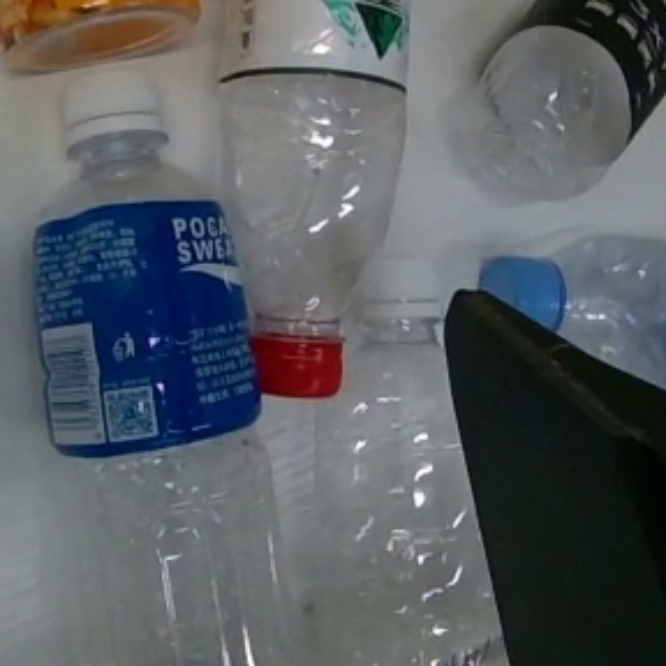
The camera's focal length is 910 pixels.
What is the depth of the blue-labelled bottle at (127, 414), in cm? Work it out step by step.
Physical size ≈ 6.1 cm
Opposite edges: (50, 426), (258, 394)
Size in the image = √((258 - 50)² + (426 - 394)²) = 210 px
Distance = focal length · physical size / size in the image = 910 · 6.1 / 210 = 26.4 cm
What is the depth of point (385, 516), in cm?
34.1
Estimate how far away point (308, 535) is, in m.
0.330
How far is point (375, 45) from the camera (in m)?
0.284
